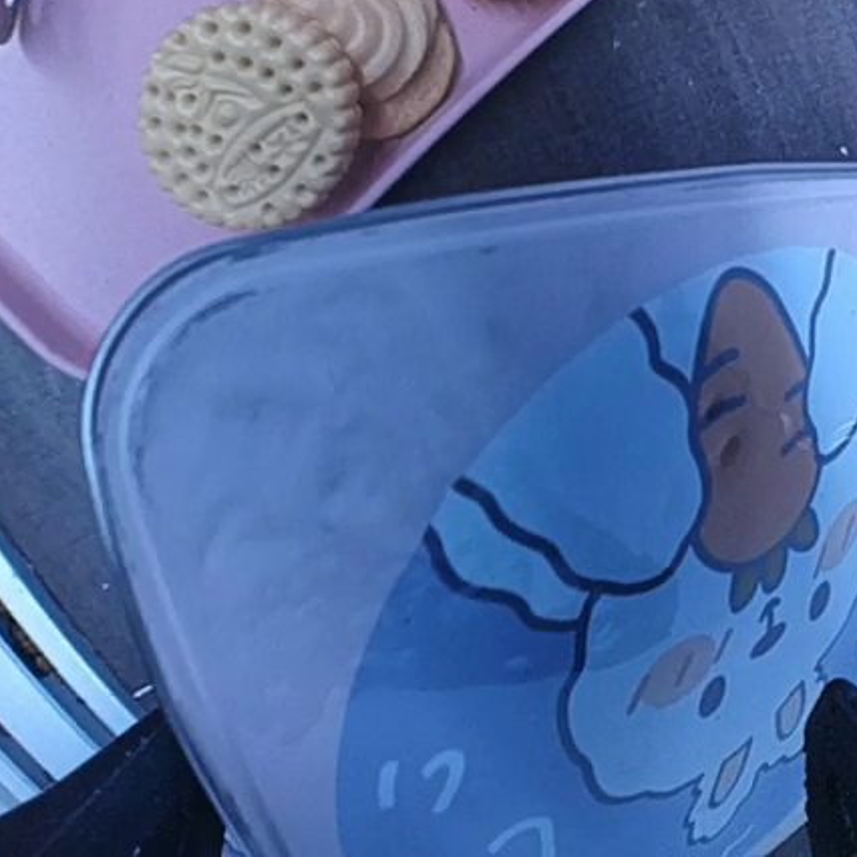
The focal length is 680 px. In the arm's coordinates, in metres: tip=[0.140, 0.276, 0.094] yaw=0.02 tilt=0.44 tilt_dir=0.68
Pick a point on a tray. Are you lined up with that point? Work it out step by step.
Tray: pixel (5, 151)
Where the gripper would land: (399, 539)
Gap right in the picture ≈ -0.092 m
Gap up in the picture ≈ 0.101 m
Picture right, in the arm's axes = (cos(yaw), sin(yaw)) = (cos(0.02), sin(0.02)) = (1.000, 0.020)
Picture up, in the arm's axes = (-sin(yaw), cos(yaw)) = (-0.020, 1.000)
Move = gap right × picture right + gap up × picture up = -0.092 × (1.000, 0.020) + 0.101 × (-0.020, 1.000) = (-0.094, 0.099) m
Goal = tip + move = (0.140, 0.276) + (-0.094, 0.099) = (0.046, 0.375) m
Distance to move = √((-0.094)² + 0.099²) = 0.137 m
Lined up (within 0.02 m)? 0.137 ≥ 0.02, so no
